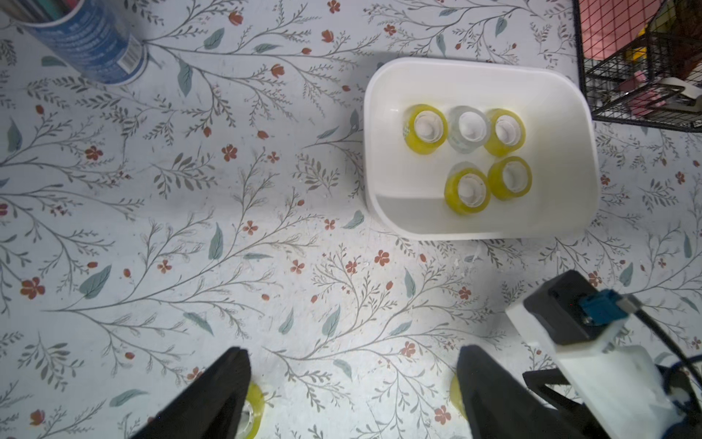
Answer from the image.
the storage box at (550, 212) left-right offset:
9 inches to the right
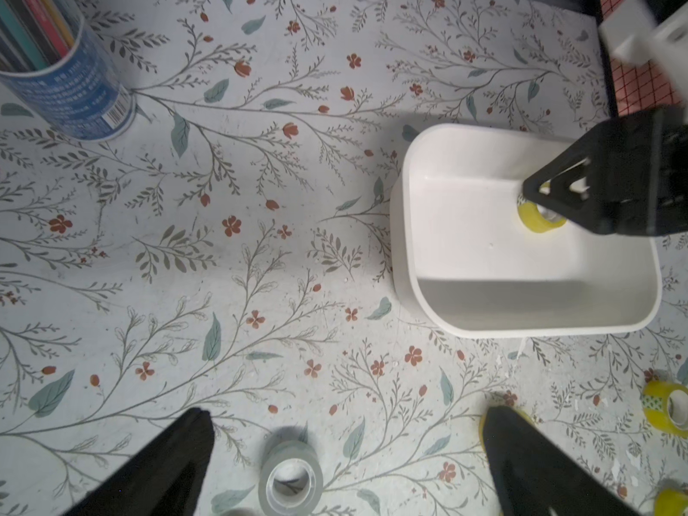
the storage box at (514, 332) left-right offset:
5 inches to the right
